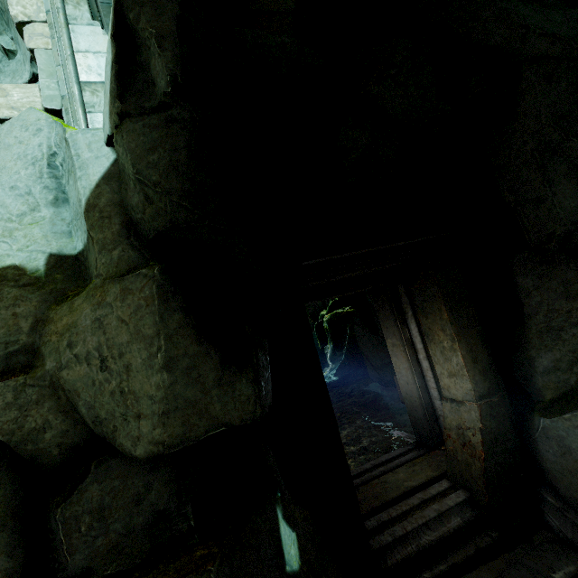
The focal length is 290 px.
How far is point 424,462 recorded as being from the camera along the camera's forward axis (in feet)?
16.5

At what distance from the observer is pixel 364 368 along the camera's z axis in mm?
13250

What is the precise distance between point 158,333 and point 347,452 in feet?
18.3

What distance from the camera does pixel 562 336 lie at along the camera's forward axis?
415 centimetres

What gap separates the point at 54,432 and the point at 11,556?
0.79 meters

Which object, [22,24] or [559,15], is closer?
[559,15]

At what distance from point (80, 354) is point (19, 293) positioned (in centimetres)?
96

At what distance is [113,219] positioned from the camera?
2.69 metres

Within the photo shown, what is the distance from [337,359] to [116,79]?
52.6ft

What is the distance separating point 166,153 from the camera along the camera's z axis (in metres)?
2.41

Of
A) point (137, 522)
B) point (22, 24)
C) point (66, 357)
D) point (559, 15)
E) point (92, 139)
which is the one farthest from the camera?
point (22, 24)

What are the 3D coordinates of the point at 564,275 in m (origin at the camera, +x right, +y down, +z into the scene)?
(3.94, -0.20, 4.12)

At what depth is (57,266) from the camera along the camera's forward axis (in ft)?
9.64

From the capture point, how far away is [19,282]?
2.77 meters

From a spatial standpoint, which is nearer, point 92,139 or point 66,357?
point 66,357

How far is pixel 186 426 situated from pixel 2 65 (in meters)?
6.07

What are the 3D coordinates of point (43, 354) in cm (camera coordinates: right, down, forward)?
(-216, 58, 255)

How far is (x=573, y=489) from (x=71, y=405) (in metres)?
5.85

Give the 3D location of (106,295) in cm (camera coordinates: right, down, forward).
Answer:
(-160, 6, 252)

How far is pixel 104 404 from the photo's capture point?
2391 millimetres

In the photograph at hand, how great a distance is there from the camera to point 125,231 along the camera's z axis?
2666 mm

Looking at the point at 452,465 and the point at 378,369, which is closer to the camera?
the point at 452,465

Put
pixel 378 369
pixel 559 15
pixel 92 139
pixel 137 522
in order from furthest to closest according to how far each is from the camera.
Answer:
pixel 378 369 > pixel 559 15 > pixel 92 139 > pixel 137 522
